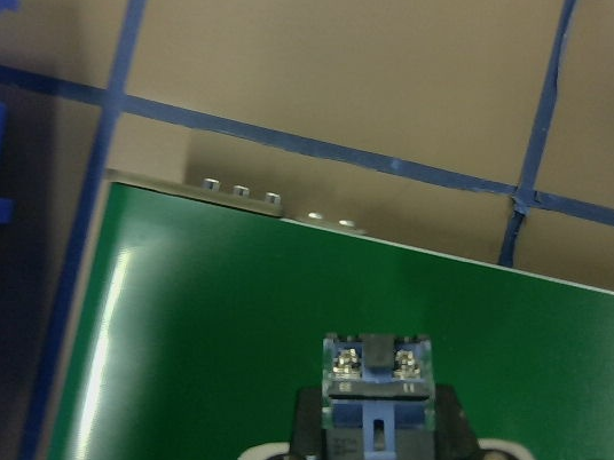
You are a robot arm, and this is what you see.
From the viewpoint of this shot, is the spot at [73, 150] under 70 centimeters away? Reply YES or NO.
YES
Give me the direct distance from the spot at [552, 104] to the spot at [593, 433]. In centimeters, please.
18.4
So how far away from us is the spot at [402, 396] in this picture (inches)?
5.5
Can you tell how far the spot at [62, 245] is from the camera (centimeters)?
30.9
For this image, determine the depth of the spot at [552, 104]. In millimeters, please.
311
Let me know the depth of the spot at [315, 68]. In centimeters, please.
30.9
